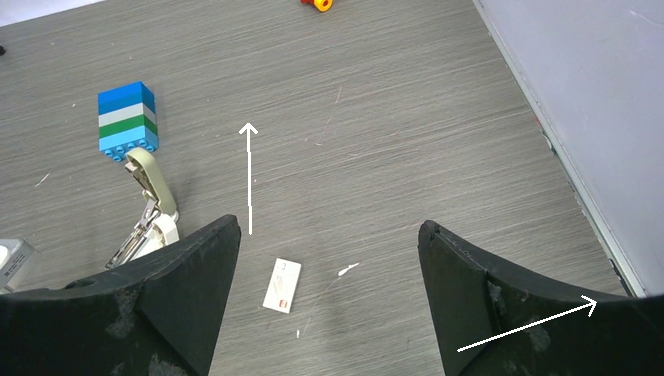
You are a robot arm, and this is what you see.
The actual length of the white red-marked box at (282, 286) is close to 0.054 m.
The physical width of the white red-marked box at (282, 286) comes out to 0.030 m.
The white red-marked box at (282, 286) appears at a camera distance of 0.375 m.
